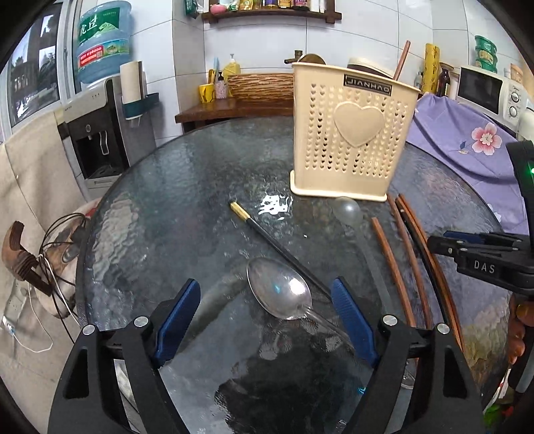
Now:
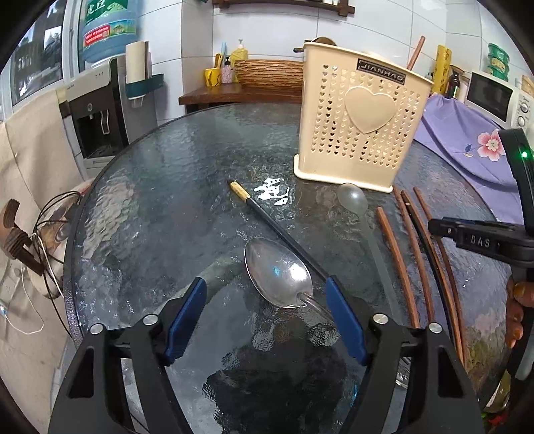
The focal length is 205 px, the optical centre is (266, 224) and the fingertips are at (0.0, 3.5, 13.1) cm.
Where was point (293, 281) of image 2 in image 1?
[293, 295]
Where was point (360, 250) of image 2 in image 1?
[356, 260]
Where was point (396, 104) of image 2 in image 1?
[384, 116]
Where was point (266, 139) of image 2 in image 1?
[262, 156]
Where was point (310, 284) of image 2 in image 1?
[309, 297]
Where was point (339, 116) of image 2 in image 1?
[330, 132]
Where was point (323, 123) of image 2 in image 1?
[315, 140]
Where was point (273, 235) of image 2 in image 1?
[273, 253]
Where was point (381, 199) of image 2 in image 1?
[376, 209]
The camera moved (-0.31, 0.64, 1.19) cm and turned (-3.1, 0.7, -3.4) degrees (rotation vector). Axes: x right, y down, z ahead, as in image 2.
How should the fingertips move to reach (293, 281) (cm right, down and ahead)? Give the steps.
Match in image 1: (293, 295)
Lens distortion: small
With the camera's turn undone = (293, 295) rotated by (3.1, -0.7, 3.4) degrees = (286, 284)
Disparity in x = 286 − 293 = -7 px, too small to triangulate
Estimated depth ≈ 13.2 cm
Right of the camera = (x − centre x) × depth / focal length = (293 − 266) × 13.2 / 205 = 1.7 cm
Down from the camera = (y − centre y) × depth / focal length = (281 − 224) × 13.2 / 205 = 3.7 cm
From the fingertips = (right, down, depth) − fingertips = (1.7, 3.7, 13.2) − (0.0, 3.5, 13.1) = (1.7, 0.2, 0.1) cm
Between the fingers? yes
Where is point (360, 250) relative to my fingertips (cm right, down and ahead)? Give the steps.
Match in image 1: (356, 260)
Lens distortion: small
With the camera's turn undone = (356, 260) rotated by (3.1, -0.7, 3.4) degrees = (350, 254)
Disparity in x = 350 − 360 = -10 px
Pixels from centre = 350 − 266 = 84 px
Depth = (focal length × move right − pixels from centre × move ahead) / disparity = (205 × (-0.31) − 84 × 1.19) / (-10) = (-63.55 − 99.96) / (-10) = -163.51 / (-10) = 16.4 cm
Right of the camera ≈ 8.1 cm
Down from the camera ≈ 2.2 cm
From the fingertips = (right, down, depth) − fingertips = (8.1, 2.2, 16.4) − (0.0, 3.5, 13.1) = (8.1, -1.3, 3.3) cm
Between the fingers? no
